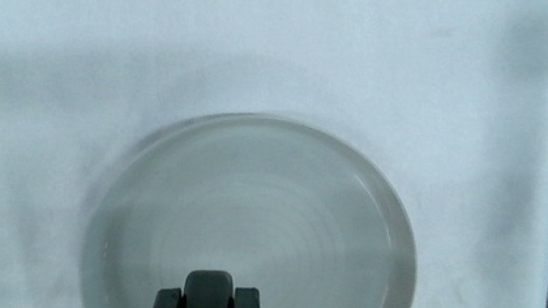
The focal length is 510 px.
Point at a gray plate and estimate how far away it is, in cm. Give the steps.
Location: (251, 215)
Endpoints: (87, 224), (413, 248)
Apparent size = √((413 − 87)² + (248 − 224)²) = 327 px
True size ≈ 18.4 cm
Distance from the camera = focal length × true size / apparent size = 510 × 18.4 / 327 = 28.7 cm
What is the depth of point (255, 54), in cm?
26.4
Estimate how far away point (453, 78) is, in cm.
26.9
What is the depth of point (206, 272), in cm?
16.8
